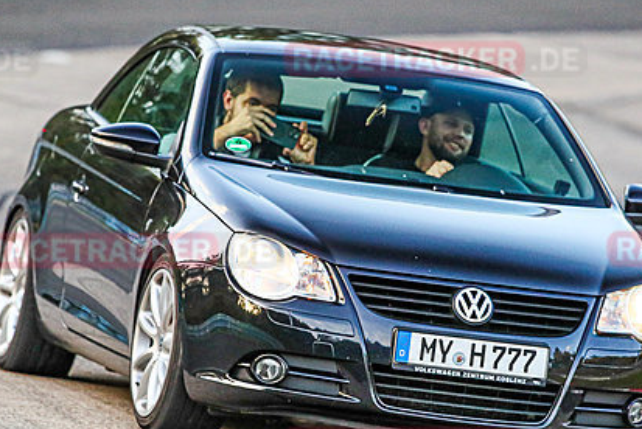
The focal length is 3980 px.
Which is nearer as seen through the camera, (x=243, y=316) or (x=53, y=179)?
(x=243, y=316)

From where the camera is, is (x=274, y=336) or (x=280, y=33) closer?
(x=274, y=336)

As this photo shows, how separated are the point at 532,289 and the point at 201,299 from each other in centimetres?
120

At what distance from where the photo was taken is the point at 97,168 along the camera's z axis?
677 inches

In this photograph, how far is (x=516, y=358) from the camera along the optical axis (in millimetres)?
14299

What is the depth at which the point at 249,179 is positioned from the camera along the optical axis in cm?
1527

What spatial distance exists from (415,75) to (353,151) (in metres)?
1.03

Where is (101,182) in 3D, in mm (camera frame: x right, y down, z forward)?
(-929, -135, 16931)

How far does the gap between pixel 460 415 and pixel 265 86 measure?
265 centimetres

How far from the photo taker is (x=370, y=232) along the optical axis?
14.4 m

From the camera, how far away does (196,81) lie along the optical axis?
655 inches

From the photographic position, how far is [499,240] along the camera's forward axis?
48.3 ft

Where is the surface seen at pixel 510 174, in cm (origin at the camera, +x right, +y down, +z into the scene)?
(79, -17, 1657)

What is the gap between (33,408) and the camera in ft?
52.2

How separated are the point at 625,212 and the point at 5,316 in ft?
11.4

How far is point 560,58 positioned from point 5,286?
24.2 m

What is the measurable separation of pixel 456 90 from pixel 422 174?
1068 mm

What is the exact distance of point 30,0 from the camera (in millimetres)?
43129

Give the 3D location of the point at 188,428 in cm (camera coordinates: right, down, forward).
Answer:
(-49, 80, 1484)

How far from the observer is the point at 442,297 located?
14.2 metres
